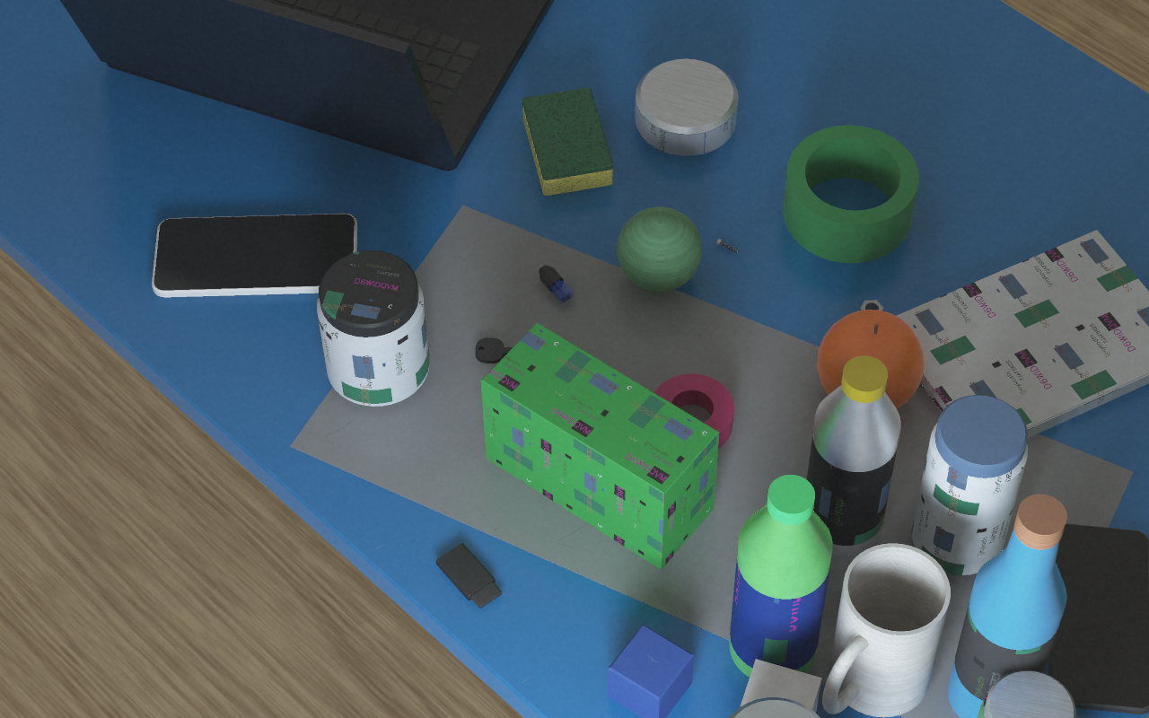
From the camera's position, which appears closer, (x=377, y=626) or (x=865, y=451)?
(x=865, y=451)

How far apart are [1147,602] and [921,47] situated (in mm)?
568

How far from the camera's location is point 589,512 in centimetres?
166.7

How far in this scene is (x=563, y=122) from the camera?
1.88 meters

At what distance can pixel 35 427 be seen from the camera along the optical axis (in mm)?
2887

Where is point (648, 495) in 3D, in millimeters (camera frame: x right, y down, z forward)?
(52, 95, 1592)

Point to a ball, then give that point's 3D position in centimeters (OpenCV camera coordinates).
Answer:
(659, 249), at (6.5, -8.5, 175.9)

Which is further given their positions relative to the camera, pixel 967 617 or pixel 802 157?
pixel 802 157

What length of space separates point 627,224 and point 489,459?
0.718 ft

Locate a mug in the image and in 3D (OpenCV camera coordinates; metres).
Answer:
(877, 654), at (0.201, 0.196, 1.519)

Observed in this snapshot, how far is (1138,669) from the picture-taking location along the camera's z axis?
159.6cm

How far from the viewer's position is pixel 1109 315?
177.5 cm

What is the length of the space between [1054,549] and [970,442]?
0.15m

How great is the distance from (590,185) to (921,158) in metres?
0.28

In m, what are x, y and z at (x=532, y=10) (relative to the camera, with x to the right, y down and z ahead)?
(-0.036, -0.302, 1.981)

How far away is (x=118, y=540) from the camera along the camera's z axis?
2786mm

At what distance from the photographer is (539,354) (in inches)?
64.87

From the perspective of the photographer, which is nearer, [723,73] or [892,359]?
[892,359]

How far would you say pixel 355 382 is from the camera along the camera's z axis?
171.8 centimetres
